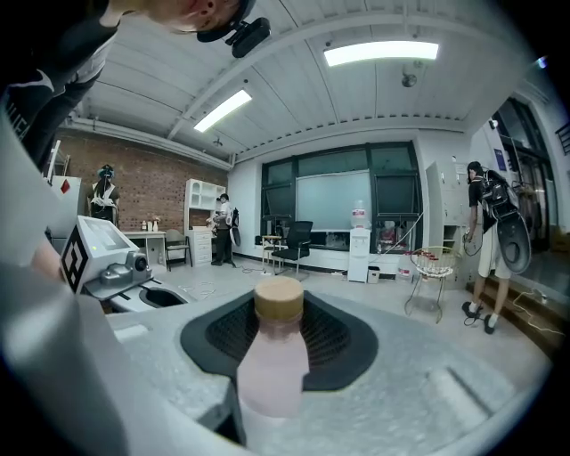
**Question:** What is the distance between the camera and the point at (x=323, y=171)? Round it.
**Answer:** ~2.8m

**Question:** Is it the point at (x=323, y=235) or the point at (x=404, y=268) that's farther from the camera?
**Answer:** the point at (x=323, y=235)

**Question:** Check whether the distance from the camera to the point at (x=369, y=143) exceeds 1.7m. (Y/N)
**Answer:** Y

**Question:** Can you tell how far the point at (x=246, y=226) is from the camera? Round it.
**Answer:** ~3.3m

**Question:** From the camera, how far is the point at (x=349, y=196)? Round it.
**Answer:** ~2.5m

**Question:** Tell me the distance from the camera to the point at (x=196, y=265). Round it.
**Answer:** ~2.4m

